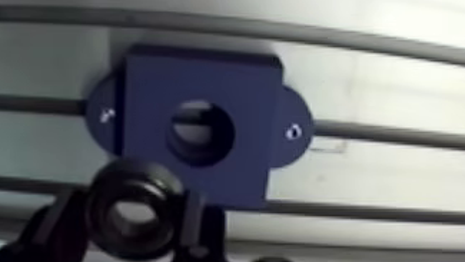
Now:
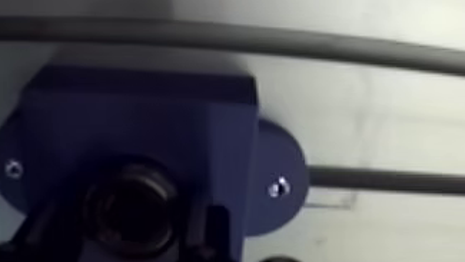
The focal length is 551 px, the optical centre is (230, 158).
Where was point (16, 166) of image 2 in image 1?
[112, 114]
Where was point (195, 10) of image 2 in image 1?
[238, 10]
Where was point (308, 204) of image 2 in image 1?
[312, 148]
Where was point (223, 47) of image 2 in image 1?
[257, 36]
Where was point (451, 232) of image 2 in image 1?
[416, 175]
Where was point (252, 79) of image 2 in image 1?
[277, 57]
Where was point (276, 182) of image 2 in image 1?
[291, 127]
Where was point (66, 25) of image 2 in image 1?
[151, 17]
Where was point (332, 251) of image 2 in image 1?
[330, 186]
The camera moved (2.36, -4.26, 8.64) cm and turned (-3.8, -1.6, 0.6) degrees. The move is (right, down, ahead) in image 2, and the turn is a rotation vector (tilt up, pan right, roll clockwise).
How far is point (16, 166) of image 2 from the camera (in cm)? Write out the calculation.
Same point in image 1: (112, 114)
Lens distortion: too large to triangulate
Depth by eye ≈ 19.3 cm
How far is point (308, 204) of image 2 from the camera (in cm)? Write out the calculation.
Same point in image 1: (312, 148)
Lens distortion: small
Without the rotation = (312, 148) rotated by (3.8, 1.6, -0.6) degrees = (328, 110)
Shift in y = 110 - 204 = -94 px
Pixels from centre = 110 - 158 = -48 px
Depth = (focal length * move down - pixels from centre * move ahead) / shift = (551 * (-4.26) - (-48) * 8.64) / (-94) = (-2347.26 - (-414.72)) / (-94) = -1932.54 / (-94) = 20.6 cm
